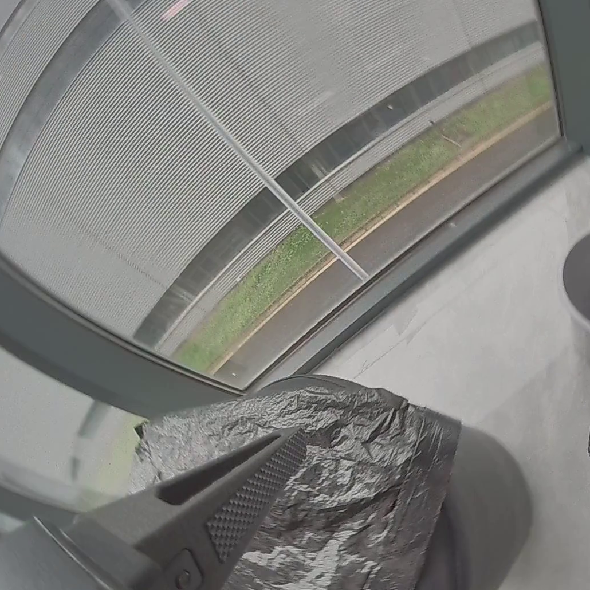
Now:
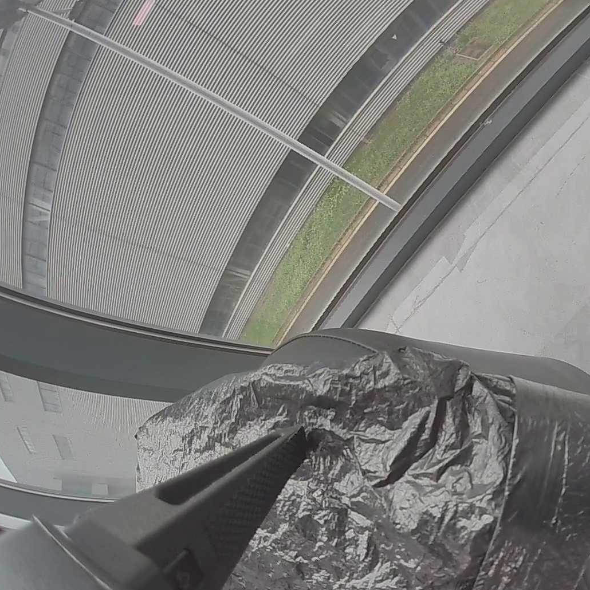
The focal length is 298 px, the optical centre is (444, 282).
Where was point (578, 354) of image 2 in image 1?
[494, 425]
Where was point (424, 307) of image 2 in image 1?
[371, 369]
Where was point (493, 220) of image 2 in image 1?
[441, 307]
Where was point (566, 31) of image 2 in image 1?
[531, 158]
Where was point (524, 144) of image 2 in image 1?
[478, 248]
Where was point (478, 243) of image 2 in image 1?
[426, 324]
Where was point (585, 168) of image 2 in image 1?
[521, 277]
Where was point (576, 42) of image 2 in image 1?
[536, 170]
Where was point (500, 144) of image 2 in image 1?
[458, 245]
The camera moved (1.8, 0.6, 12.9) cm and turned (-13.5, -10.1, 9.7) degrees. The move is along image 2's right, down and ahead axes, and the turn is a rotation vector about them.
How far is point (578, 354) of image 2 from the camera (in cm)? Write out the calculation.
Match in image 1: (494, 425)
Lens distortion: too large to triangulate
Estimated depth ≈ 48.0 cm
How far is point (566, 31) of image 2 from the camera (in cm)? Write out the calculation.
Match in image 1: (531, 158)
Lens distortion: too large to triangulate
Estimated depth ≈ 60.0 cm
